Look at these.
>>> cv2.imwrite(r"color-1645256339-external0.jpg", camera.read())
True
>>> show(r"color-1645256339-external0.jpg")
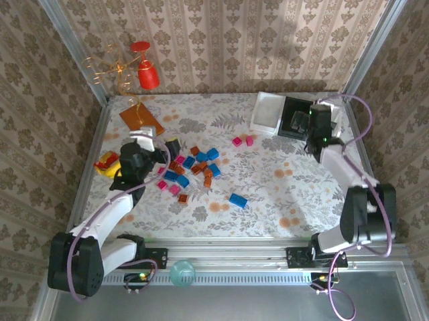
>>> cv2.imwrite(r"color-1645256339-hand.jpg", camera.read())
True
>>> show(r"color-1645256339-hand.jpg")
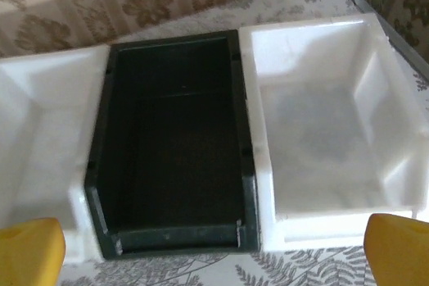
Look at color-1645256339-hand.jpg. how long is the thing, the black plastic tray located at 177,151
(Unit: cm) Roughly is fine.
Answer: 18 centimetres
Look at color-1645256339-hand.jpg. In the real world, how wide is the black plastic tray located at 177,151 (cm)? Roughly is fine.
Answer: 12 centimetres
